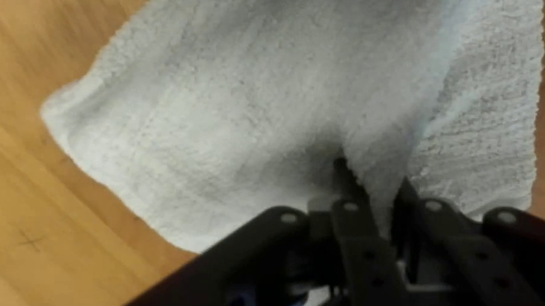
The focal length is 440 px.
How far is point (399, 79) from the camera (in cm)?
14.6
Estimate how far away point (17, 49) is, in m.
0.169
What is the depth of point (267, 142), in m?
0.163
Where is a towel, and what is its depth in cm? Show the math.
Location: (237, 83)
Edges: (75, 80), (541, 80)
Size in the image = 541 - 75 = 466 px
Actual size ≈ 16.4 cm
Depth = focal length · actual size / size in the image = 440 · 16.4 / 466 = 15.5 cm
